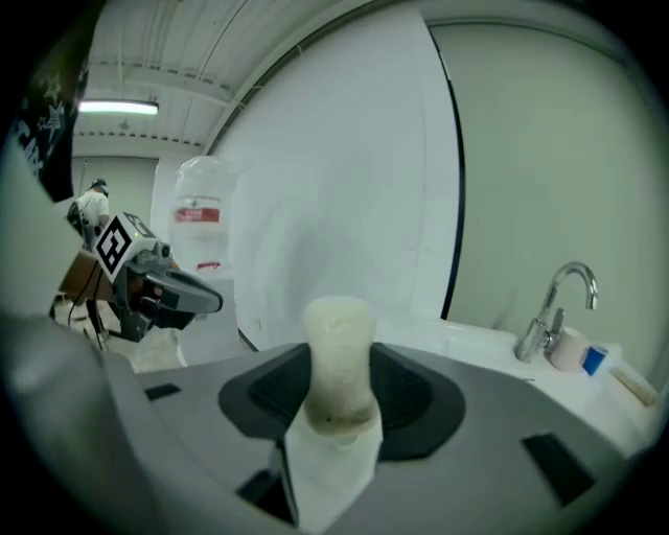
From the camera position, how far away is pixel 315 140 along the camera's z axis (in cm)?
63.4

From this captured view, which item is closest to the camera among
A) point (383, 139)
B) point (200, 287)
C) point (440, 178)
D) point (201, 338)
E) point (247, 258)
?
point (200, 287)

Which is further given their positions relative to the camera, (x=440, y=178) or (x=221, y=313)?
(x=221, y=313)

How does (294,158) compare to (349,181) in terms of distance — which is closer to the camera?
(349,181)

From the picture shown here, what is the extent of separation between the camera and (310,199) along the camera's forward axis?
66.4 cm

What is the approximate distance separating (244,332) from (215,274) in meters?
0.958

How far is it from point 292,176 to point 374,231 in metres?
0.552

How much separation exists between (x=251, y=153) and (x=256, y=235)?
29.49 inches

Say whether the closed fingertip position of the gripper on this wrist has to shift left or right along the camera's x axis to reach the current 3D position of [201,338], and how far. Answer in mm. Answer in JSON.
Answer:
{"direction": "left", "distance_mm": 578}

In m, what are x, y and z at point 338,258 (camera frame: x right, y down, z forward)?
(0.002, -0.024, 0.597)

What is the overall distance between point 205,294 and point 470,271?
636mm

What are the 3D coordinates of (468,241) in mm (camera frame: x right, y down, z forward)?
(405, -71, 403)

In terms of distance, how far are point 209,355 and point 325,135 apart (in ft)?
3.725

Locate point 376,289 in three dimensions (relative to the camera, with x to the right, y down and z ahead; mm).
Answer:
(130, 84, 511)

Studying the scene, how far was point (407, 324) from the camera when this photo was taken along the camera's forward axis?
0.423m

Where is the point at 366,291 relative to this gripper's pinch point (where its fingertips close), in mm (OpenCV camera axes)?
(106, 37, 427)

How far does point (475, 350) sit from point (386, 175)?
574 mm

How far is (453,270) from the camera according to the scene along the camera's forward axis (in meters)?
0.389

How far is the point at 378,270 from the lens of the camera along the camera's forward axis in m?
0.502

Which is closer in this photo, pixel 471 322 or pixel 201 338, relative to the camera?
pixel 471 322

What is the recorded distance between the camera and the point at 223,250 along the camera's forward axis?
0.628 m

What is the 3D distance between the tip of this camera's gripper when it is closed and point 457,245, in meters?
0.454

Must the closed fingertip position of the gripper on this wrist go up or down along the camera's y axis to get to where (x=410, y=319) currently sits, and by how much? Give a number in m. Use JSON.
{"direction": "down", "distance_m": 0.108}

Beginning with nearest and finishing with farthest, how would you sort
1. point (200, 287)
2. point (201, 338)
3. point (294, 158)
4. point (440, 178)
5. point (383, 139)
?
point (200, 287) < point (440, 178) < point (383, 139) < point (201, 338) < point (294, 158)

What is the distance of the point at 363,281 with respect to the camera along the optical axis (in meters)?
0.539

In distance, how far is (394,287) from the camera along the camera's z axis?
0.474m

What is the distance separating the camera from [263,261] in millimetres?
929
